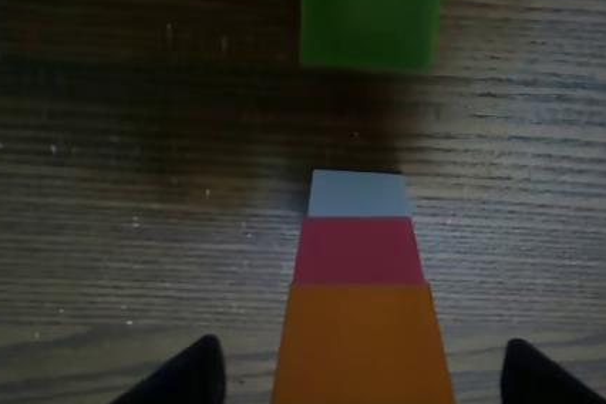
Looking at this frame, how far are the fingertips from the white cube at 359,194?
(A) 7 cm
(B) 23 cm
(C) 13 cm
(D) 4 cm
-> (D)
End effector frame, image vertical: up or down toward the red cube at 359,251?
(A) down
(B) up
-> (B)
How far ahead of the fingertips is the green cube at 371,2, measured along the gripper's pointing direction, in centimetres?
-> 2 cm
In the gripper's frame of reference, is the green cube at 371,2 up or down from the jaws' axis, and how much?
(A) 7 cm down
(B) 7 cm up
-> (B)
